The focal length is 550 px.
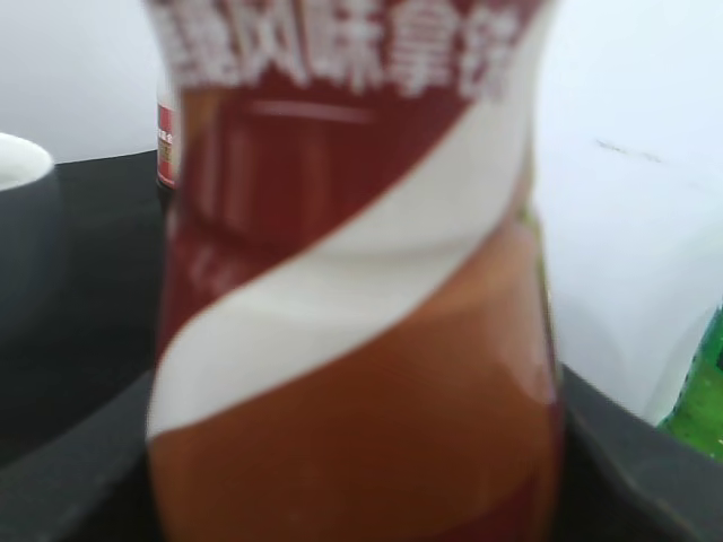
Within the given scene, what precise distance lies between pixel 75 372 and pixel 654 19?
1.306 ft

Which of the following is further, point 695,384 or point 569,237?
point 569,237

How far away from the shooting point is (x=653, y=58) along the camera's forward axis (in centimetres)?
33.7

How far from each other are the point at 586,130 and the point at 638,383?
17.2 centimetres

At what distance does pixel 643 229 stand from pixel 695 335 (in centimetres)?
7.3

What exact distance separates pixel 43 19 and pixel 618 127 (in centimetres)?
52.8

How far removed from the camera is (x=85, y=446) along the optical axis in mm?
72

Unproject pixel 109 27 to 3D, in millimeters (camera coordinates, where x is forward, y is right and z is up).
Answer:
(553, -252, 221)

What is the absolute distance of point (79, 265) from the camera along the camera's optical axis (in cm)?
41.3

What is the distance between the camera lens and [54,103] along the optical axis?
0.577 m

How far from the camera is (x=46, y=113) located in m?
0.580

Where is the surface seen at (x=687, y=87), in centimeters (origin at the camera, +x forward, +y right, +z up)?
(32.9, 19.0, 9.6)

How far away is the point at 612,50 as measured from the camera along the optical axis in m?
0.349

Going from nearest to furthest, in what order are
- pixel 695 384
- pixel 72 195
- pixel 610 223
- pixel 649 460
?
pixel 649 460 < pixel 695 384 < pixel 610 223 < pixel 72 195

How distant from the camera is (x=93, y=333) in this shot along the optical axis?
0.351 metres

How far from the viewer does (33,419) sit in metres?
0.287

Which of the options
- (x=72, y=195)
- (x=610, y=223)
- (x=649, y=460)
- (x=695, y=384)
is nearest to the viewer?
(x=649, y=460)

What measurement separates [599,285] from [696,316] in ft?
0.203

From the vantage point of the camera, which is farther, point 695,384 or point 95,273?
point 95,273

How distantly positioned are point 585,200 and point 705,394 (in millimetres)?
146

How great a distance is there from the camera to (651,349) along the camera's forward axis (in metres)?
0.368

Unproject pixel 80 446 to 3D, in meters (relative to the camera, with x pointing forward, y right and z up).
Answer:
(0.072, -0.037, -0.025)

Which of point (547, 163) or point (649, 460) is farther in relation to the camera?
point (547, 163)
